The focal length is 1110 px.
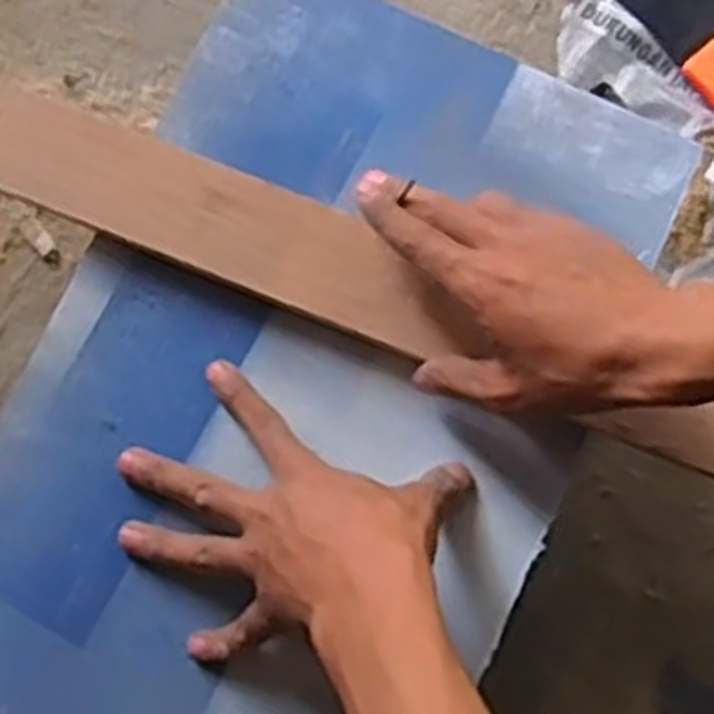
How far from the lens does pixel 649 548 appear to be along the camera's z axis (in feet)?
2.220

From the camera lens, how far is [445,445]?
57.9cm

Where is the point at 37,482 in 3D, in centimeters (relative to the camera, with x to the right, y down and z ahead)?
(-16.4, 6.4, 56.2)

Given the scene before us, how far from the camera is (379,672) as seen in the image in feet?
1.338

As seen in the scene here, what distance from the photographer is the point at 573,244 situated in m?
0.516

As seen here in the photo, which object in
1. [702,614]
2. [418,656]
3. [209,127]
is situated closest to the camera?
[418,656]

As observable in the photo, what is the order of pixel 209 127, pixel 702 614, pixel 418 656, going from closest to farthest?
pixel 418 656, pixel 209 127, pixel 702 614

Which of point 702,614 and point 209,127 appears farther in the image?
point 702,614

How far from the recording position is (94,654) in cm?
55.5

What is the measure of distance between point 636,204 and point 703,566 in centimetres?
22.1

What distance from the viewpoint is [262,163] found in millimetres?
589

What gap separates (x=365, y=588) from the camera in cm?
44.0

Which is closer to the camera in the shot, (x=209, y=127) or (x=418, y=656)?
(x=418, y=656)

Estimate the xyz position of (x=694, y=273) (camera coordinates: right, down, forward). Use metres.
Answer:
(0.201, -0.051, 0.693)

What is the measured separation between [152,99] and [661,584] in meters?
0.421

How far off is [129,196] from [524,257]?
20.6cm

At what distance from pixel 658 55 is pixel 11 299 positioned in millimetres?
430

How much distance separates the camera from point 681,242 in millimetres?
697

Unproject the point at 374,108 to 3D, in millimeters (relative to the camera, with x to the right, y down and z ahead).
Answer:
(9, -135, 602)

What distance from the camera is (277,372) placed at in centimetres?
58.0

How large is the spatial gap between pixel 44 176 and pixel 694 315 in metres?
0.323

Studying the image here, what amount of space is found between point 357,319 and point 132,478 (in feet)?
0.457
